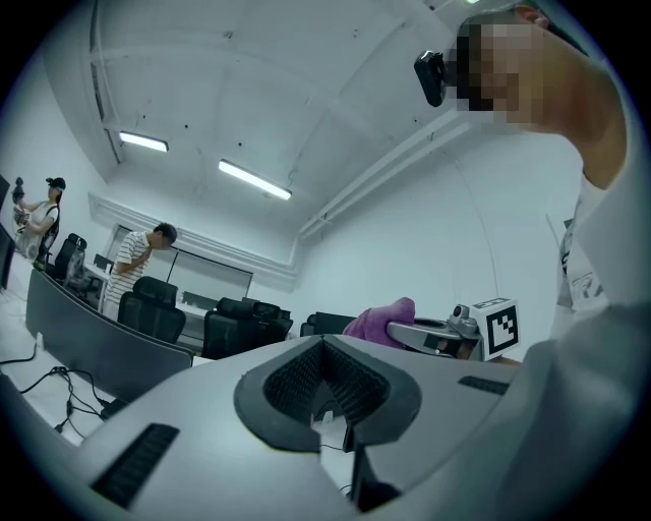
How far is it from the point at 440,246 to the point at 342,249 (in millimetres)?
1606

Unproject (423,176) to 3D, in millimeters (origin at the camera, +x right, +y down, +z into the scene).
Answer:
(1202, -1011, 1504)

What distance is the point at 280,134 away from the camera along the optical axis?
188.2cm

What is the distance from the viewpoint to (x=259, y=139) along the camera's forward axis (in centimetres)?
196.8

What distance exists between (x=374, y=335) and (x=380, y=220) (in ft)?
6.650

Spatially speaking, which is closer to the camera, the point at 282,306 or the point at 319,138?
the point at 319,138

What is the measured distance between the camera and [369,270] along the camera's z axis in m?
1.916

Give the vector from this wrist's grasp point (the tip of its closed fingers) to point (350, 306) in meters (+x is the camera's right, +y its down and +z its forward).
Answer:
(0.364, 0.567, 1.902)

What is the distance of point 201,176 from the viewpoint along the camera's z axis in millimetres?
2531

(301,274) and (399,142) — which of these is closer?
(399,142)

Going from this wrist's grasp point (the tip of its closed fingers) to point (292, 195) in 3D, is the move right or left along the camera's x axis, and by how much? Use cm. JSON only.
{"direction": "left", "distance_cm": 64.2}

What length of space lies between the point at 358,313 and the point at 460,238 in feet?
4.506

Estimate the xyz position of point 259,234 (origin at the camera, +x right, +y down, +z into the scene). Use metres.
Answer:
(-1.480, -0.626, 3.433)

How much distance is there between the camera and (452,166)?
3.879 feet

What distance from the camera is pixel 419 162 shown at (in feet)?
5.219

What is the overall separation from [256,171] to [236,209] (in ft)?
3.649

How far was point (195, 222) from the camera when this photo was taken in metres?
2.705

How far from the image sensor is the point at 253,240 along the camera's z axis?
334.5 cm

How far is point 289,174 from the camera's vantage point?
2.536 meters

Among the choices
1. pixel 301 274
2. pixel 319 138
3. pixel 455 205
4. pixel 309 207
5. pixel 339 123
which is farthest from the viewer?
pixel 301 274

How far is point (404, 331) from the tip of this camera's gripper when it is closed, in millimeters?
150

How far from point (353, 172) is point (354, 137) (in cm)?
61.8

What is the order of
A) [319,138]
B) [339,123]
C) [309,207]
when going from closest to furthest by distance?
1. [339,123]
2. [319,138]
3. [309,207]

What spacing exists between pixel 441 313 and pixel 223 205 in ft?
13.771

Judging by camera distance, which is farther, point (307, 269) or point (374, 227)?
point (307, 269)

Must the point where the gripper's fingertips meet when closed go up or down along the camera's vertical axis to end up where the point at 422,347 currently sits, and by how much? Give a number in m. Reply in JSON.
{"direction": "down", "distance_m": 0.069}

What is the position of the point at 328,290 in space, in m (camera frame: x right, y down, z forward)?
(0.088, 0.508, 2.607)
